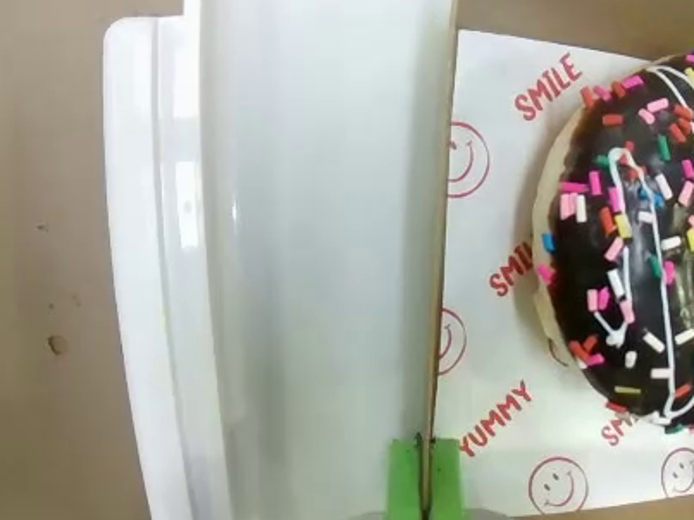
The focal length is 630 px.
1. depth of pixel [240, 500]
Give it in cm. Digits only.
15.5
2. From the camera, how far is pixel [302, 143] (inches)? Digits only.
6.1
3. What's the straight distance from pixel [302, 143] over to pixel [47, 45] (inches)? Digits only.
2.6
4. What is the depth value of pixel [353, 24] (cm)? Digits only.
15.3
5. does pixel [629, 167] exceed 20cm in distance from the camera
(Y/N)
N.
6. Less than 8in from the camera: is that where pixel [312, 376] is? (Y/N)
Y.
